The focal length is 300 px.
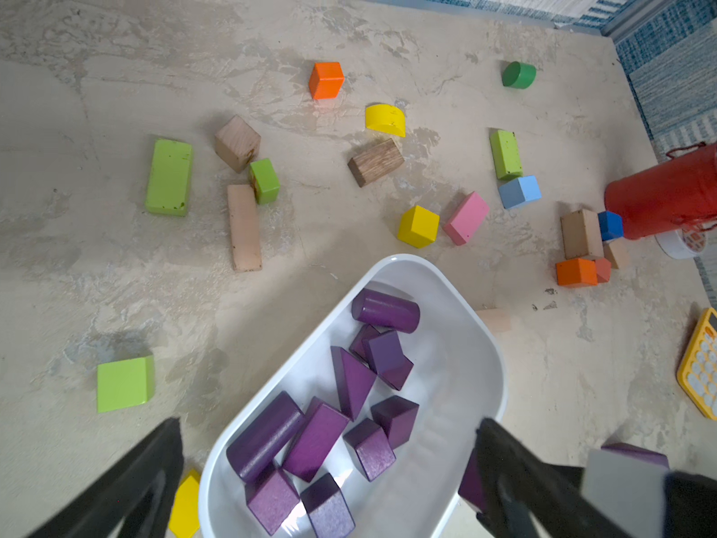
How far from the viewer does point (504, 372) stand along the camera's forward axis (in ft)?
0.901

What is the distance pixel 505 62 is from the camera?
462mm

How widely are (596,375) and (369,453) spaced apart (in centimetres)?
33.3

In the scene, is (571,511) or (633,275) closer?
(571,511)

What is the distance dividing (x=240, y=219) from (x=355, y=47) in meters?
0.253

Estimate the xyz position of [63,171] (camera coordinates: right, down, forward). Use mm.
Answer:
(-240, -75, 220)

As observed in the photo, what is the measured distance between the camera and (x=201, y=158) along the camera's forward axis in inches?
10.44

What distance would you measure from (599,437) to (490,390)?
22.4 centimetres

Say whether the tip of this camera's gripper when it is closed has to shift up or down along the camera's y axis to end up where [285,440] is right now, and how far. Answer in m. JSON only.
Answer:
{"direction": "down", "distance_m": 0.075}

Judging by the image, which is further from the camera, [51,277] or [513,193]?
[513,193]

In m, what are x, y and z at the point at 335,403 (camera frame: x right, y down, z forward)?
(-0.023, 0.114, 0.276)

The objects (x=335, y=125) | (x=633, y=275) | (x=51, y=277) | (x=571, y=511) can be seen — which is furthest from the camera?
(x=633, y=275)

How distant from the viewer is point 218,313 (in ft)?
0.818

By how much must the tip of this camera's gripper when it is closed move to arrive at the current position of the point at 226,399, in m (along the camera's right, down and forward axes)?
(-0.101, 0.052, 0.145)

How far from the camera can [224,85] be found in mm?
286

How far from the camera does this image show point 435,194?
365mm

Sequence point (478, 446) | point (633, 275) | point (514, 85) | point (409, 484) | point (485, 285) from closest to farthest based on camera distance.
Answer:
point (478, 446) → point (409, 484) → point (485, 285) → point (514, 85) → point (633, 275)

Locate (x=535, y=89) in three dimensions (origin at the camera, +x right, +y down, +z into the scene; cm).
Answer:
(26.5, -25.6, 47.8)

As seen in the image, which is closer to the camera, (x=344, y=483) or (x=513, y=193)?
(x=344, y=483)

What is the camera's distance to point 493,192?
0.403m

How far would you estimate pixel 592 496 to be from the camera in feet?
0.360

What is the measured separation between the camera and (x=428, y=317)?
317 mm

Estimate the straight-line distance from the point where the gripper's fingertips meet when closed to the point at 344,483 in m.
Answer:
0.213

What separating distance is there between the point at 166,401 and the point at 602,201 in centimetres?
60.8

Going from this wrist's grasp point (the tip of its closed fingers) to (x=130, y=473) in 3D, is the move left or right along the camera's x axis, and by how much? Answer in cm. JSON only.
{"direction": "left", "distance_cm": 4.5}

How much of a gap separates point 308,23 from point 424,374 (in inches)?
15.31

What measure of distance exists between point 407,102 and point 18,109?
376mm
